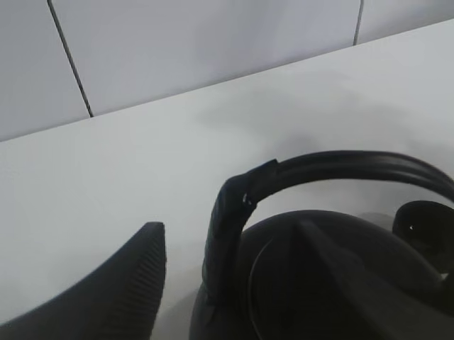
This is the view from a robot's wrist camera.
Operator: What is the forward (approach-axis) distance from the jaw tips to the teacup @ (429,223), in cm?
Robot: 12.0
Operator: Could you work out how far sideways the hand has to go to line up with the teacup @ (429,223), in cm? Count right as positive.
Robot: 15.1
